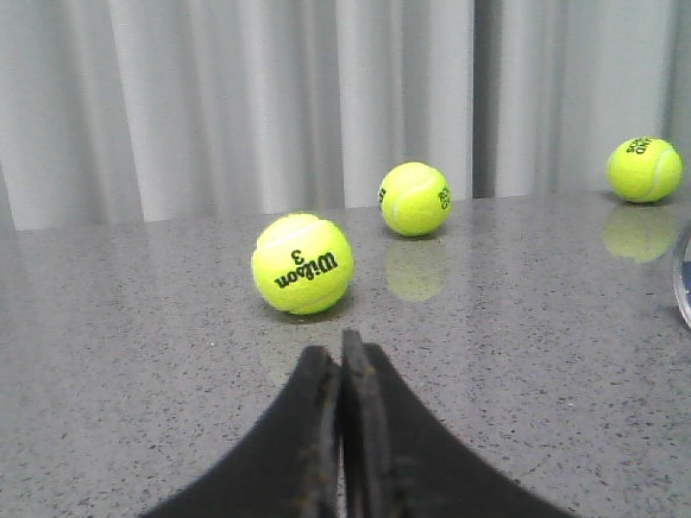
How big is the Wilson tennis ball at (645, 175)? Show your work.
True size ~ 6.4 cm
Endpoints: (645, 138), (645, 202)
Size in the image = 202 - 138 = 64 px
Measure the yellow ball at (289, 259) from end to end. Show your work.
True size ~ 6.5 cm
Endpoints: (257, 247), (349, 282)
Size in the image = sqrt((349 - 257)**2 + (282 - 247)**2) = 98 px
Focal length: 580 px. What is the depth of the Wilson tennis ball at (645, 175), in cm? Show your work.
Depth = focal length * true size / size in the image = 580 * 6.4 / 64 = 58.0 cm
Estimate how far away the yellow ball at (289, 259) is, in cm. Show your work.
Depth = focal length * true size / size in the image = 580 * 6.5 / 98 = 38.5 cm
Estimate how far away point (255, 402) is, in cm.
30.2
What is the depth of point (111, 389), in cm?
32.5
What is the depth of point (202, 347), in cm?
36.5
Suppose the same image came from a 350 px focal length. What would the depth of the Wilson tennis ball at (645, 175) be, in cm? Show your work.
Depth = focal length * true size / size in the image = 350 * 6.4 / 64 = 35.0 cm
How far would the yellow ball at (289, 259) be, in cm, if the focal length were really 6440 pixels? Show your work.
Depth = focal length * true size / size in the image = 6440 * 6.5 / 98 = 427.1 cm
